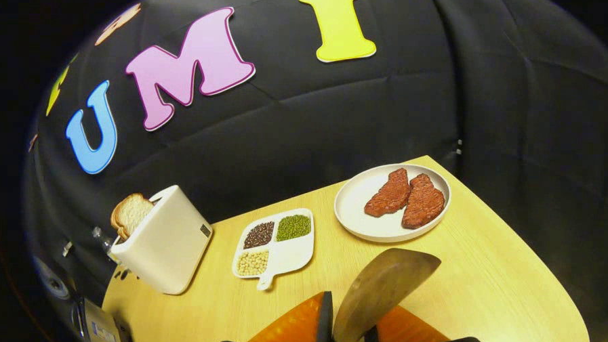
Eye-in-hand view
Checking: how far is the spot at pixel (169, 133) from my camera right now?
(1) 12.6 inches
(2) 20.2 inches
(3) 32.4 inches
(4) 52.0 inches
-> 2
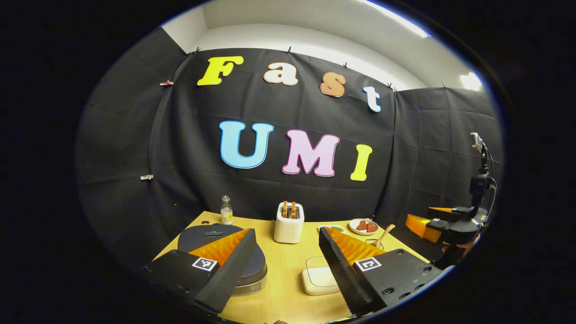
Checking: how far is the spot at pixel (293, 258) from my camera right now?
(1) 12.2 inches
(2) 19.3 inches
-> 2
